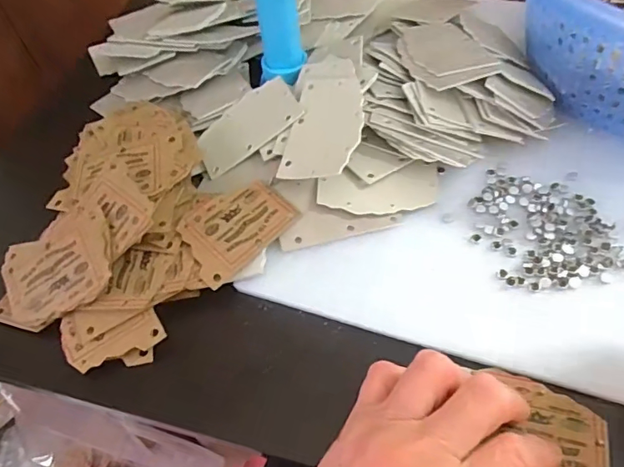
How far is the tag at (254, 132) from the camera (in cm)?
37.8
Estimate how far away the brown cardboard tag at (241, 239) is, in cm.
33.3
